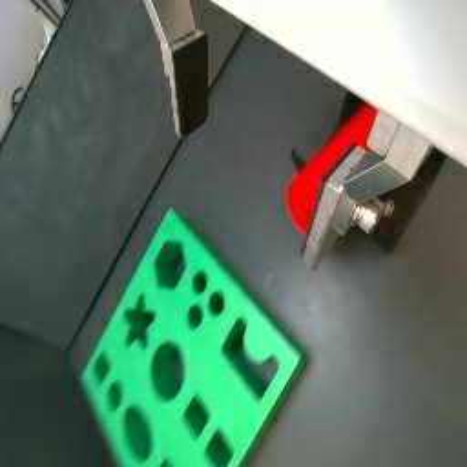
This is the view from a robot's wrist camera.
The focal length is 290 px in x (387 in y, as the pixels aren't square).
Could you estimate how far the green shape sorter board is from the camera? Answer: The green shape sorter board sits about 34.8cm away.
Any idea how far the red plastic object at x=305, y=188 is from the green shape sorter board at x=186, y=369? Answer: Roughly 21.8cm.
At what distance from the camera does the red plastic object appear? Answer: It's roughly 24.5cm from the lens.
